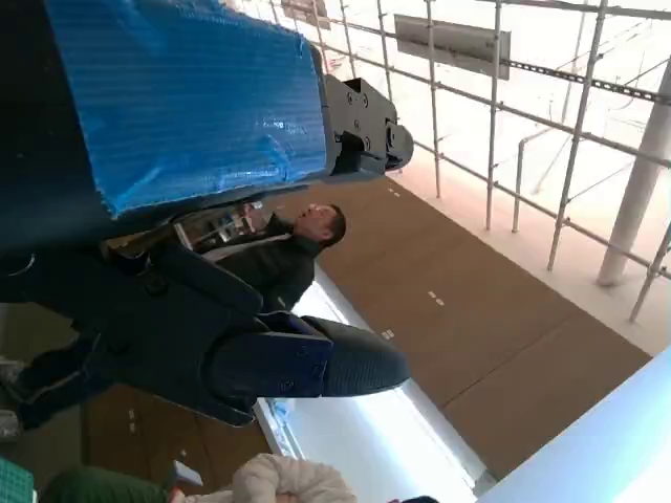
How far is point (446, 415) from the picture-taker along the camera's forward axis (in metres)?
1.710

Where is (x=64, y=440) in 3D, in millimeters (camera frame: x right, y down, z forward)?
(-1266, 876, 1910)

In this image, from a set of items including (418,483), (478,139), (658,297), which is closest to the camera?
(418,483)

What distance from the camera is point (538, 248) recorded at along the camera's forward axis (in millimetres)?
2896

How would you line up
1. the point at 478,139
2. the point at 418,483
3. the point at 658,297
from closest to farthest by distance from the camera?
the point at 418,483
the point at 658,297
the point at 478,139

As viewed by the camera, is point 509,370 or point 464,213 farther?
point 464,213

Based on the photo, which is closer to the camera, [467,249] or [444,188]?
[467,249]

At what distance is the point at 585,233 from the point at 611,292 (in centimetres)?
42.1

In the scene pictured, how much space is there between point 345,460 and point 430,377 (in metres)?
0.528

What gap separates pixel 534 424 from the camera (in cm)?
159.5

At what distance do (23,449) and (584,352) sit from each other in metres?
2.355

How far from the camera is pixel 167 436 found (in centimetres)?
199.0

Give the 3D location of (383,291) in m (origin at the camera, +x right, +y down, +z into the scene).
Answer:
(0.275, 0.211, 2.312)

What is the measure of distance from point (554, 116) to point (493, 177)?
0.643 meters

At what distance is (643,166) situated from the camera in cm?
211.0

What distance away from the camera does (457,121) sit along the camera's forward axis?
3427 mm

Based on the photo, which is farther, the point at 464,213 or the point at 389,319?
the point at 464,213

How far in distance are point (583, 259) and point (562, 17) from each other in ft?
4.945

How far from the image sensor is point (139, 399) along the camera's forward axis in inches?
86.63

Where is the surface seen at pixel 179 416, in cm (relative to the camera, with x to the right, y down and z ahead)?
(-77.8, 81.9, 206.1)

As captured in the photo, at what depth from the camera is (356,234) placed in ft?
9.034

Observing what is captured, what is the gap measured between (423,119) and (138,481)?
11.424 feet

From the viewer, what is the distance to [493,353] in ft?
6.090
